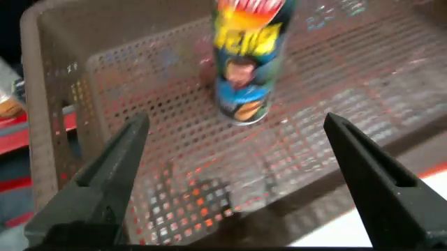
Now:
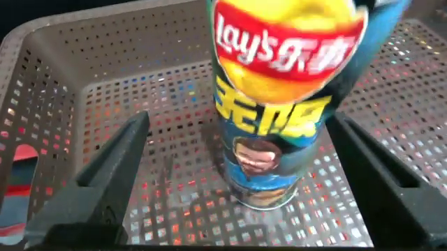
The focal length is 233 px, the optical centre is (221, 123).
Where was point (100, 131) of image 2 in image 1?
[112, 90]
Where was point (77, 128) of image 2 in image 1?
[92, 91]
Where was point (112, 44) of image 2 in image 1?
[106, 19]
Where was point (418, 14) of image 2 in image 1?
out of view
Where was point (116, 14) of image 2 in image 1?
out of view
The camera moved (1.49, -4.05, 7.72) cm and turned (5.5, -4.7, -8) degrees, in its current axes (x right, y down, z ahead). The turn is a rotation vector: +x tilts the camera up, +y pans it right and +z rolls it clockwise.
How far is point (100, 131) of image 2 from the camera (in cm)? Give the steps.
Same point in image 1: (112, 90)
Lens distortion: small
With the camera's turn undone = (112, 90) rotated by (-5.5, 4.7, 8) degrees = (139, 100)
Parallax in x = 139 - 100 = 39 px
Pixels from centre = 139 - 221 = -82 px
Depth = (focal length * move right - pixels from centre * move ahead) / parallax = (233 * 1.49 - (-82) * 7.72) / 39 = (347.17 - (-633.04)) / 39 = 980.21 / 39 = 25.1 cm
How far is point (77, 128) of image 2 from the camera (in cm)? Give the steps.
Same point in image 1: (92, 91)
Lens distortion: small
With the camera's turn undone = (92, 91) rotated by (-5.5, 4.7, 8) degrees = (121, 99)
Parallax in x = 121 - 77 = 44 px
Pixels from centre = 121 - 221 = -100 px
Depth = (focal length * move right - pixels from centre * move ahead) / parallax = (233 * 1.49 - (-100) * 7.72) / 44 = (347.17 - (-772)) / 44 = 1119.17 / 44 = 25.4 cm
